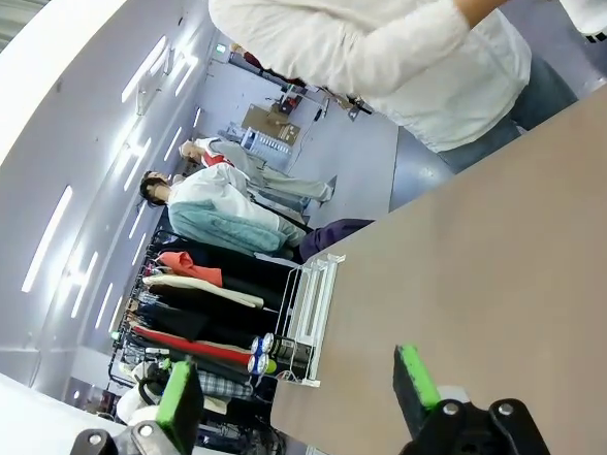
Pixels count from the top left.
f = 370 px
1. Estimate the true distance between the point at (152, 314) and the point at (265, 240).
About 0.77 meters
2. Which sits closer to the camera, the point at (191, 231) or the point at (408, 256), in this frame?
The point at (408, 256)
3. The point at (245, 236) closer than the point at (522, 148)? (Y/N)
N
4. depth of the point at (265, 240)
About 2.15 meters
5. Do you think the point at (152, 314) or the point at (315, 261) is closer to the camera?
The point at (315, 261)
